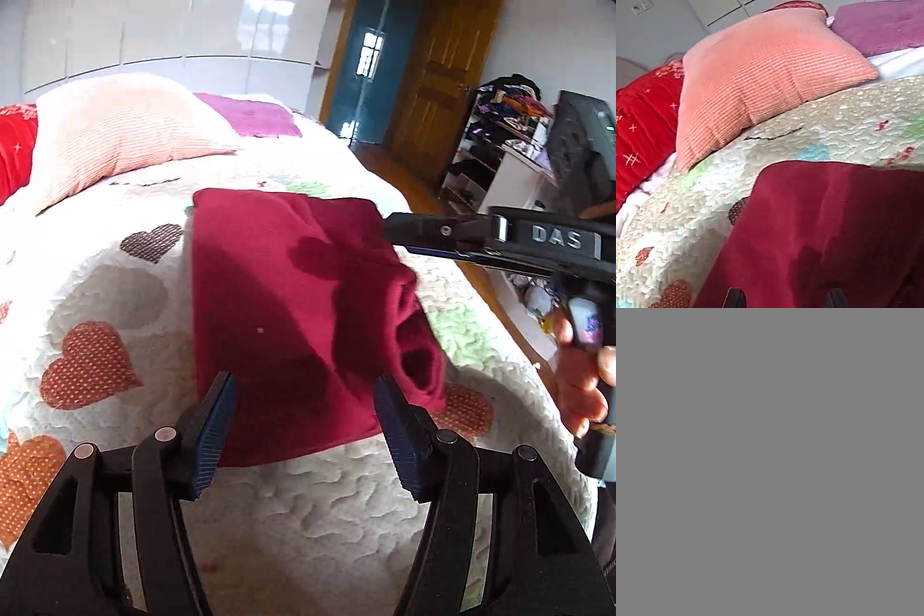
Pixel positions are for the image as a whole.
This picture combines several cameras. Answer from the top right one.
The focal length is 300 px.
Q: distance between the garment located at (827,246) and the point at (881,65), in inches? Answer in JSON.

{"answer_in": 18.3}

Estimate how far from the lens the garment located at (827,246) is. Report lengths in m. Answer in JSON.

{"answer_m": 0.193}

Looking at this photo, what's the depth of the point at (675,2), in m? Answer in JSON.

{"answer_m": 2.136}

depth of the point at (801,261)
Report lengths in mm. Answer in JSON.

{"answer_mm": 197}

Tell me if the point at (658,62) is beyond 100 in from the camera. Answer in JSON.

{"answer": false}

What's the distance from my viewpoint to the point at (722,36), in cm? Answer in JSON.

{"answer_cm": 65.3}

